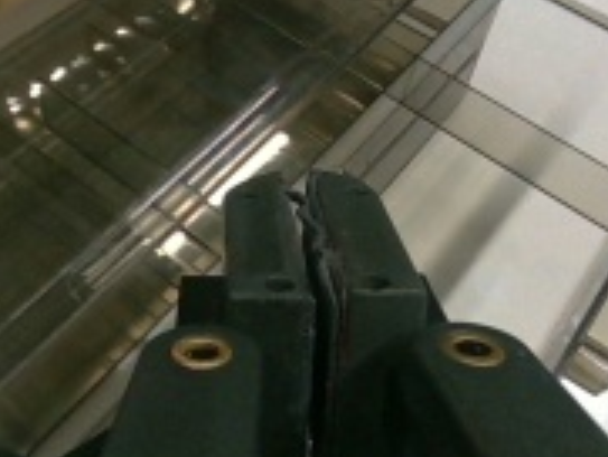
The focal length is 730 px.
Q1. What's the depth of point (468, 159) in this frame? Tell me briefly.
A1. The camera's distance to point (468, 159) comes out to 0.293 metres.

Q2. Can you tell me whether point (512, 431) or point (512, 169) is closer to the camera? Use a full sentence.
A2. Of point (512, 431) and point (512, 169), nearest the camera position is point (512, 431).

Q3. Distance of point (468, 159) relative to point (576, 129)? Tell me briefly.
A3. As the crow flies, point (576, 129) to point (468, 159) is 0.051 metres.

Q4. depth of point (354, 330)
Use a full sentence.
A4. From where the picture was taken, point (354, 330) is about 0.080 metres away.

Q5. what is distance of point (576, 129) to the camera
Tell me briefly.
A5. Point (576, 129) lies at roughly 0.309 metres from the camera.

